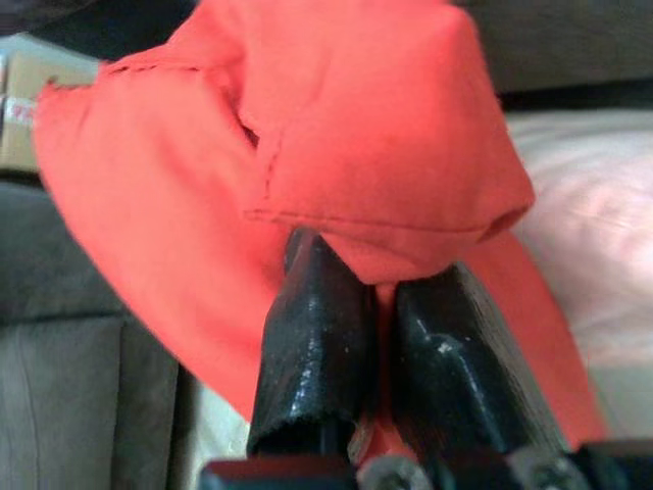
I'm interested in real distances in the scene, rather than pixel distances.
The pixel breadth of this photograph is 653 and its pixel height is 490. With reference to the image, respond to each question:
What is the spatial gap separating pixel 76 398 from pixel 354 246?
94.7cm

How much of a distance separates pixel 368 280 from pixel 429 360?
1.4 centimetres

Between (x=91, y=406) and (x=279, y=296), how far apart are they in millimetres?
941

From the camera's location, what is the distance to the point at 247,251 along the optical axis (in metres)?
0.104

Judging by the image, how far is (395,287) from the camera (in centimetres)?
6.2

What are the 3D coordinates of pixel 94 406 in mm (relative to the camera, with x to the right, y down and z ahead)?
(-457, 333, 826)

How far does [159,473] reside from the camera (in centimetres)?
92.4

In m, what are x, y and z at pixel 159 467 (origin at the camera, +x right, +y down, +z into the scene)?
(-0.365, 0.508, 0.923)

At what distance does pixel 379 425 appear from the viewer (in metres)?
0.067

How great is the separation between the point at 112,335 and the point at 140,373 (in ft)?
0.336

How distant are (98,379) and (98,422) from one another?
3.35 inches

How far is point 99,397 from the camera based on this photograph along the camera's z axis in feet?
2.729

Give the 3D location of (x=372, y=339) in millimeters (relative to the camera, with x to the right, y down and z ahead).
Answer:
(7, 14, 60)

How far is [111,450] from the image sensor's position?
33.40 inches

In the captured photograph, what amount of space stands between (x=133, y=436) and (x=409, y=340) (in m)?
1.008

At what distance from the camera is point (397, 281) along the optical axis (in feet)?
0.203

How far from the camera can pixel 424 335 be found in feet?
0.183

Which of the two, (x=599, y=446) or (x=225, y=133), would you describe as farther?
(x=225, y=133)

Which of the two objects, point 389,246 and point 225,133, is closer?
point 389,246

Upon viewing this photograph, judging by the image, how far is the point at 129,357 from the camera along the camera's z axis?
2.864 feet
